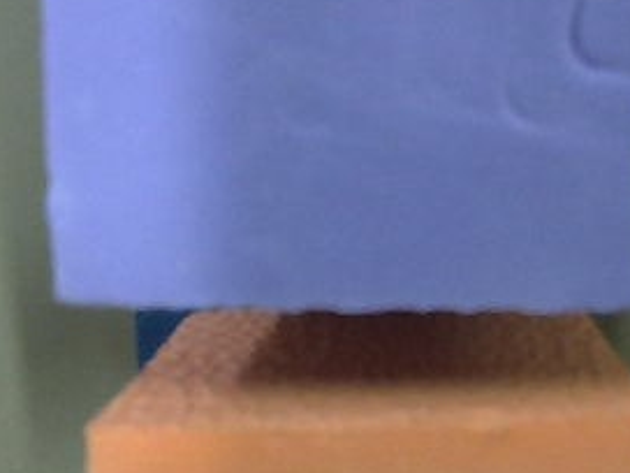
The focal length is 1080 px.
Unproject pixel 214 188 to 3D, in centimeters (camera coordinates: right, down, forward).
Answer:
(-0.9, -0.4, 10.4)

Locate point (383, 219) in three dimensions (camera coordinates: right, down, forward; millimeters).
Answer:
(7, -2, 103)

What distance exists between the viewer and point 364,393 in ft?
0.38

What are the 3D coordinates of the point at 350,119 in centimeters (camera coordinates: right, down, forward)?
(0.3, -1.1, 10.2)

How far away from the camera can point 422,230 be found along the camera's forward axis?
102 millimetres

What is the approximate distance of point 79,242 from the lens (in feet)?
0.35

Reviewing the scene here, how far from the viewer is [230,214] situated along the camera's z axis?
0.10m

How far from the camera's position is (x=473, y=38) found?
10.0 cm

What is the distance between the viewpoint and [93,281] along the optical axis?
10.7 cm

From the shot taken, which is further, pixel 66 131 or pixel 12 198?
pixel 12 198

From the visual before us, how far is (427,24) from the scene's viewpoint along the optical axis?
0.10m

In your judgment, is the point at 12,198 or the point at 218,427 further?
the point at 12,198

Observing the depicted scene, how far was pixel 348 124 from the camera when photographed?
0.334 ft

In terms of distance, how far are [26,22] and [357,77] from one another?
0.08 metres

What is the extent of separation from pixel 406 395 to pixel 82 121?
4.3 cm

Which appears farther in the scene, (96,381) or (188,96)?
(96,381)

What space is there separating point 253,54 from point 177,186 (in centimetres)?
1.4

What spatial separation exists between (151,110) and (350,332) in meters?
0.04

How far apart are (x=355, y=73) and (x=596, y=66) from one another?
0.02m

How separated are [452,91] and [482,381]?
34 mm

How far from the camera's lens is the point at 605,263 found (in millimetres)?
101
